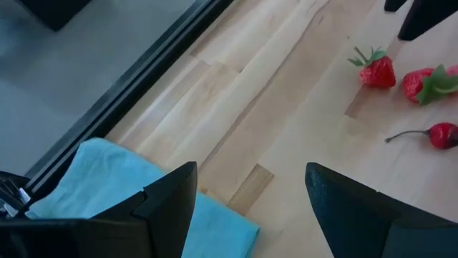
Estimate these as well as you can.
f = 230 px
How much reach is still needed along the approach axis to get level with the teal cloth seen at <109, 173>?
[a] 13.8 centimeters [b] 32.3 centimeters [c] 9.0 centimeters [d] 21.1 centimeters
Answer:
a
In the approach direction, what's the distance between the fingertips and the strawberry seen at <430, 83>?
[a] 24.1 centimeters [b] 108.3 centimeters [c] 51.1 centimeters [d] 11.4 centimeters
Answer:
d
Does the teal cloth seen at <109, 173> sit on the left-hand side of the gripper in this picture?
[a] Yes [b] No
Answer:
a
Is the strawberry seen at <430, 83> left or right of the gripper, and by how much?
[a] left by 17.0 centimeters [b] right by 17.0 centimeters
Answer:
b
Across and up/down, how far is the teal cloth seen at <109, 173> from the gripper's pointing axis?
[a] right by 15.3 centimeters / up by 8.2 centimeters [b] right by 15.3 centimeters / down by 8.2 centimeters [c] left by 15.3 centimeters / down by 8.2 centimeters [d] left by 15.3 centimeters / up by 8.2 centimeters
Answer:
c
